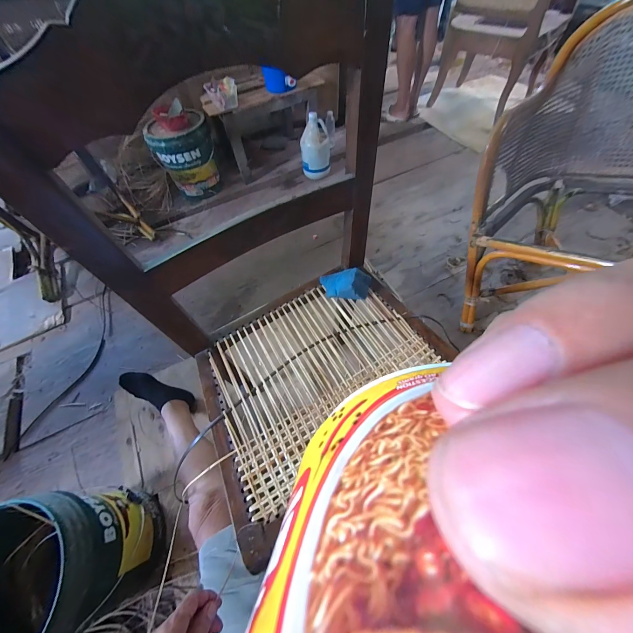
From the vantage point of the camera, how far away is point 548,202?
97.5cm

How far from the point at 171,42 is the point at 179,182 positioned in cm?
132.9

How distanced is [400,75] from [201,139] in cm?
124.6

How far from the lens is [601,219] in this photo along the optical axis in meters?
1.215

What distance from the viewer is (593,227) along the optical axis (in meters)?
1.219

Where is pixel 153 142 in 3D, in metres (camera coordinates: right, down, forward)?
(-0.734, -0.782, 1.226)

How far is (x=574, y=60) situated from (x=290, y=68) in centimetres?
97.1

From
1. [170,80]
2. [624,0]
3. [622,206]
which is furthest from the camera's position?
[622,206]

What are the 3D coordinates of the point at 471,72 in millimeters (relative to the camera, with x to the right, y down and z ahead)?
(1093, -1722, 1930)

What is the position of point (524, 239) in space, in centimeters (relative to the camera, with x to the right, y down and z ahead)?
(90.6, -33.4, 118.8)

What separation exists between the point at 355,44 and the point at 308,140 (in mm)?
1188

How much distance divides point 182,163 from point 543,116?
4.690 ft

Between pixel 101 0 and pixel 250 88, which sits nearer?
pixel 101 0

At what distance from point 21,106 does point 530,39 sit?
2091 mm

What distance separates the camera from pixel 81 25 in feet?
0.772

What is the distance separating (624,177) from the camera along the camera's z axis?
2.590 feet

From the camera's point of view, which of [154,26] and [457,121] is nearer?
[154,26]

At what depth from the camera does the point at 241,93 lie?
53.61 inches

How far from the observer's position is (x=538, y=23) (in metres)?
1.291

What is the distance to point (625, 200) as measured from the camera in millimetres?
1272

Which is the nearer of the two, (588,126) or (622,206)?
(588,126)

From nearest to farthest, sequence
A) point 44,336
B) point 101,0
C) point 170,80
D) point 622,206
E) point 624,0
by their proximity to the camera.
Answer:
point 101,0
point 170,80
point 624,0
point 44,336
point 622,206

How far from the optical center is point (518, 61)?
141.9 centimetres
